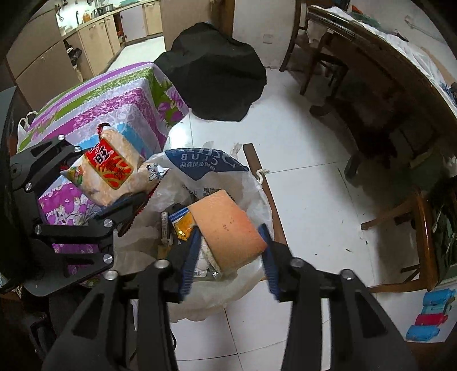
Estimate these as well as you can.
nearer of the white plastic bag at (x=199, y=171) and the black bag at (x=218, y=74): the white plastic bag
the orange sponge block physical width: 2.8 cm
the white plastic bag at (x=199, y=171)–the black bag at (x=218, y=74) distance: 88.5 cm
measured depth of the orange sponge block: 8.9 cm
